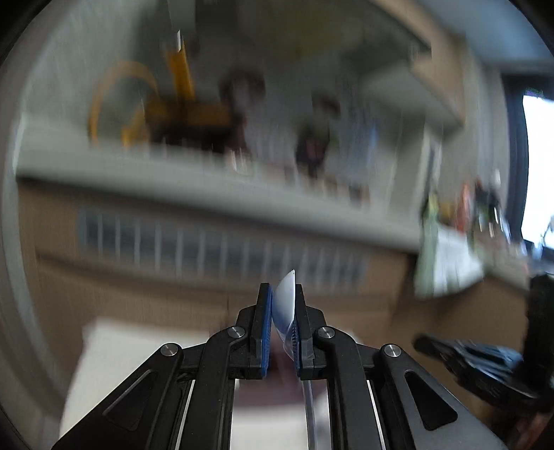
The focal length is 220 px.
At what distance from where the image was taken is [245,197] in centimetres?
31.7

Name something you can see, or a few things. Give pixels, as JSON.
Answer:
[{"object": "white plastic spoon", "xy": [286, 305]}]

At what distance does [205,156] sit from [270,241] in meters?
0.32

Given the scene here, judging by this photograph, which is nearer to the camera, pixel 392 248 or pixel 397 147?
pixel 392 248

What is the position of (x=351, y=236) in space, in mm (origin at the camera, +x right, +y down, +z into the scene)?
(152, 23, 422)

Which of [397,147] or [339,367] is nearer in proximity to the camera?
[339,367]

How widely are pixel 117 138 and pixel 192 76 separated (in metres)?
0.41

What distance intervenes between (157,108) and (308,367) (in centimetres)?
55.7

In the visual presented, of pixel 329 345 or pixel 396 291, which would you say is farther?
pixel 396 291

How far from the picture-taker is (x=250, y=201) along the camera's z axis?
12.59 inches

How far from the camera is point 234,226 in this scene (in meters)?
0.35

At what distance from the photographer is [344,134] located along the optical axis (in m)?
0.98

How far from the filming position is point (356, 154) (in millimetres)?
1020

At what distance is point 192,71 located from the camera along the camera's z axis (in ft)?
2.32

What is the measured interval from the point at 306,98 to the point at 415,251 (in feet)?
2.61

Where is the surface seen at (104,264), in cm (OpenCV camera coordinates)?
(-29.9, 6.4, 28.5)

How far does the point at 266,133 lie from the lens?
2.867ft

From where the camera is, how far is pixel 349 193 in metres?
1.06
